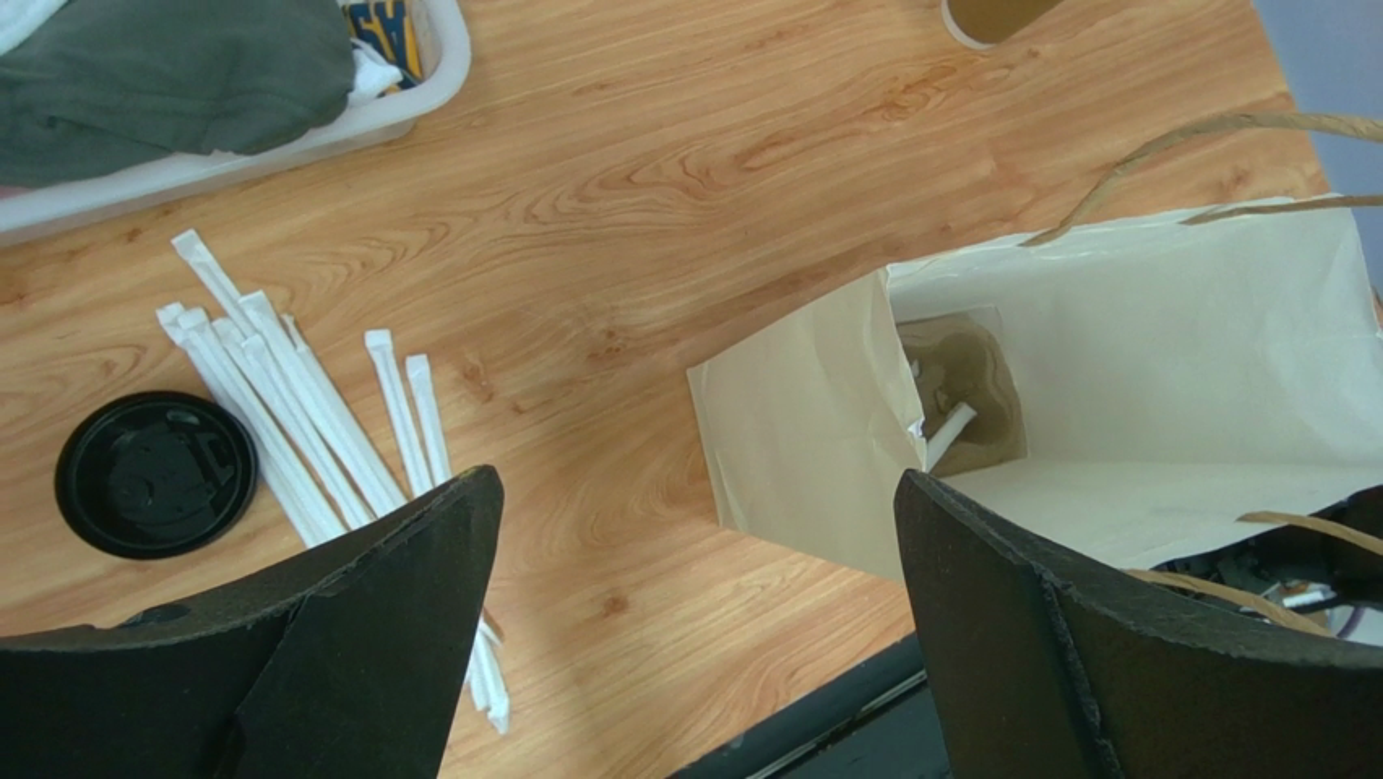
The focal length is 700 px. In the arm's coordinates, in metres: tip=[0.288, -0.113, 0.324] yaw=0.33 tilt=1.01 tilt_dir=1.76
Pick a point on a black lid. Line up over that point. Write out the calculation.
Black lid: pixel (156, 463)
Going straight down, the gripper lands at: (587, 478)
Offset right in the picture ≈ -0.241 m
Offset up in the picture ≈ 0.004 m
Picture right, in the arm's axes = (cos(yaw), sin(yaw)) = (cos(0.33), sin(0.33)) = (0.946, 0.324)
Picture up, in the arm's axes = (-sin(yaw), cos(yaw)) = (-0.324, 0.946)
Move = offset right × picture right + offset up × picture up = -0.241 × (0.946, 0.324) + 0.004 × (-0.324, 0.946) = (-0.229, -0.074) m
New position = tip + move = (0.288, -0.113) + (-0.229, -0.074) = (0.059, -0.187) m
Distance to move = √((-0.229)² + (-0.074)²) = 0.241 m
Lined up to begin with (within 0.02 m)? 0.241 ≥ 0.02, so no
